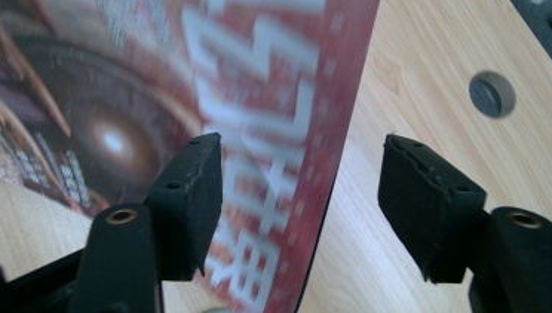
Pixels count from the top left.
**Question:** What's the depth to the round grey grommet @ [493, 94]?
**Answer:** roughly 0.311 m

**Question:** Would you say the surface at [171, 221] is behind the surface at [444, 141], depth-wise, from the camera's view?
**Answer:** no

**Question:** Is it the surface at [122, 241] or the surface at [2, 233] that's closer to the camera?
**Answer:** the surface at [122, 241]

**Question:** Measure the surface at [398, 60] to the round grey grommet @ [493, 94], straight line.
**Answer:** roughly 0.100 m

